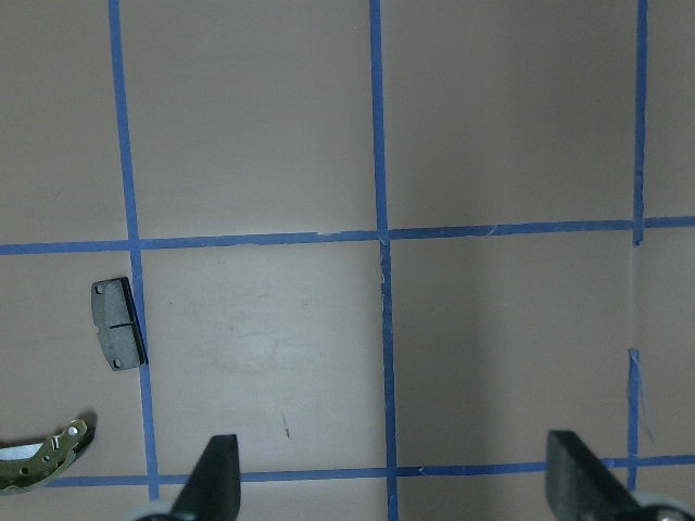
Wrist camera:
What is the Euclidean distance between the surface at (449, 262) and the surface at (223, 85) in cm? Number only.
27.0
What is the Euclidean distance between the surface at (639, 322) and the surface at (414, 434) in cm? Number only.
24.5
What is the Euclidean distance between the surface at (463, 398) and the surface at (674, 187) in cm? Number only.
28.5
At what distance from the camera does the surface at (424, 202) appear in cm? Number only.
47.8
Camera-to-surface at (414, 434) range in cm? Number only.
50.2
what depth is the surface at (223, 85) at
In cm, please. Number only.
46.8
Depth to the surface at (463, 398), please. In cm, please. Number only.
49.8
